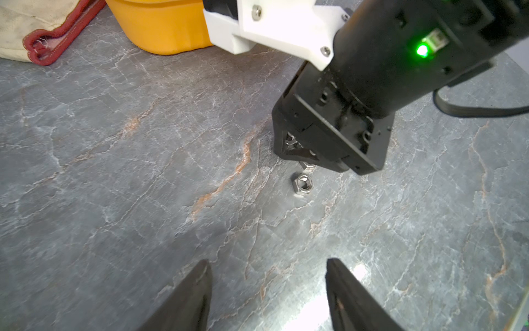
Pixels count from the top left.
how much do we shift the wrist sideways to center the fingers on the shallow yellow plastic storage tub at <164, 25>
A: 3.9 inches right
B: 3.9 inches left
B
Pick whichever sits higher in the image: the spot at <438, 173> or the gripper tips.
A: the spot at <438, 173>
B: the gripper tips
A
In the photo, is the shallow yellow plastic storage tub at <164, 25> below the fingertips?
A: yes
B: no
B
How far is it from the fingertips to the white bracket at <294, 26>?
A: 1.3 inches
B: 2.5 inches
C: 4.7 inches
C
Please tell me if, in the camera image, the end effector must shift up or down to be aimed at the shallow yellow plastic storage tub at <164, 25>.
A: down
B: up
B
